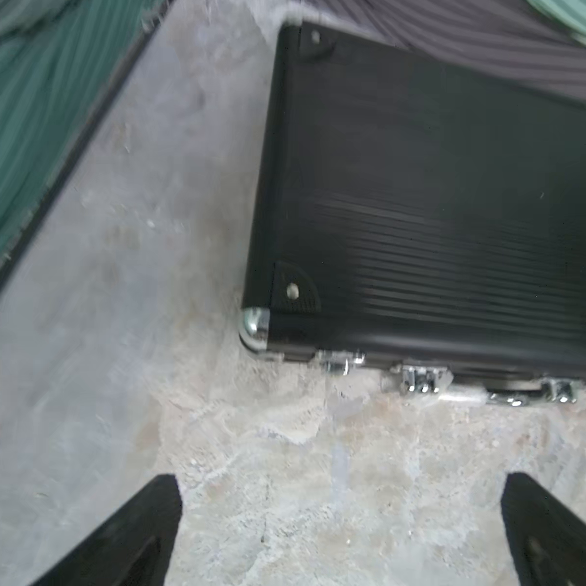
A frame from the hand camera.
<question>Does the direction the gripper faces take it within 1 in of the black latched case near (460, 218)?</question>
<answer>No</answer>
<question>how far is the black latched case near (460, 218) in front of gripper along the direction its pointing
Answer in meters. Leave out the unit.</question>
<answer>0.139</answer>
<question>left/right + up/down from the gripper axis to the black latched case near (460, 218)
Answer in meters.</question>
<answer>right 0.074, then up 0.038</answer>
